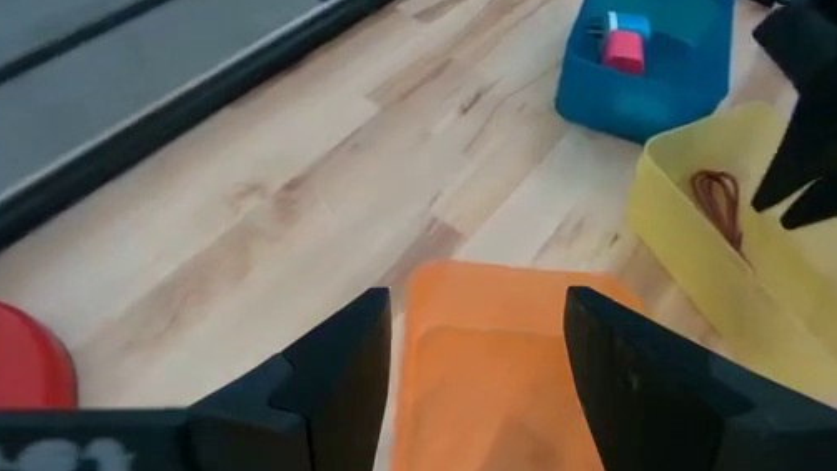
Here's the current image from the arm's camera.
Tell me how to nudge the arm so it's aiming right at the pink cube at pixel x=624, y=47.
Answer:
15.7 cm right, then 3.5 cm up
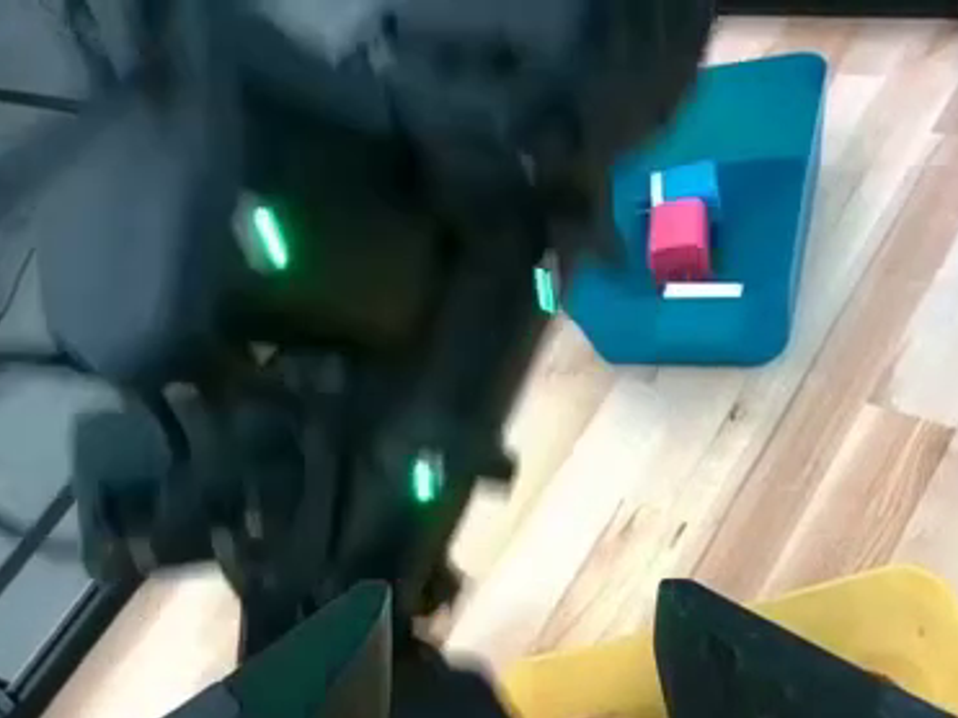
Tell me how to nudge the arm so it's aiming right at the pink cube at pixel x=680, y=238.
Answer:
12.0 cm right, then 1.7 cm up
